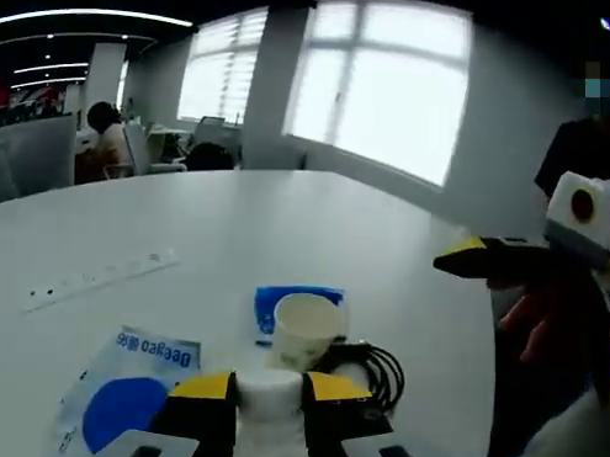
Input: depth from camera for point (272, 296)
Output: The depth is 13.2 in.
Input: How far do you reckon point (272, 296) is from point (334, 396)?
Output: About 10.3 in, straight-line.
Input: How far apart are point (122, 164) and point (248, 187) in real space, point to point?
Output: My estimate is 58.2 in.
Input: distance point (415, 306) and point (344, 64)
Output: 97.4 in or so.
